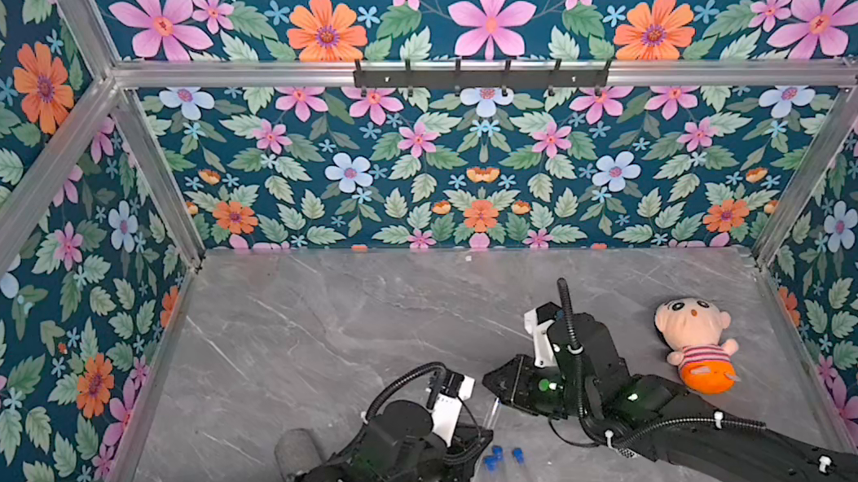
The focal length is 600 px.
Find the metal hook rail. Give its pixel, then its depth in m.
(407, 78), 0.939 m
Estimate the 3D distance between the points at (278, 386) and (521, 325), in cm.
45.0
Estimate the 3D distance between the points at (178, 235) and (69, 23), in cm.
42.5
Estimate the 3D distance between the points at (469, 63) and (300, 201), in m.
0.433
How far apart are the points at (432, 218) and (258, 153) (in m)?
0.348
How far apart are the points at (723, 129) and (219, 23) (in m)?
0.854
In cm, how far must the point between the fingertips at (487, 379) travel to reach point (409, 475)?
20.9
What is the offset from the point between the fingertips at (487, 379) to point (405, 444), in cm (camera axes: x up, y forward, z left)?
-4.2, -21.6, 10.1
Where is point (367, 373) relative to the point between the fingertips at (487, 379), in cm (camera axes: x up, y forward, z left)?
-1.3, 20.4, 19.8
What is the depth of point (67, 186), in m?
0.884
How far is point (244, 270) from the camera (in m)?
1.203
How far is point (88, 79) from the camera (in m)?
0.925
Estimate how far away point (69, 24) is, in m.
0.873
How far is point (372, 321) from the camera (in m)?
1.125
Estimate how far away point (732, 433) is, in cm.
55.0
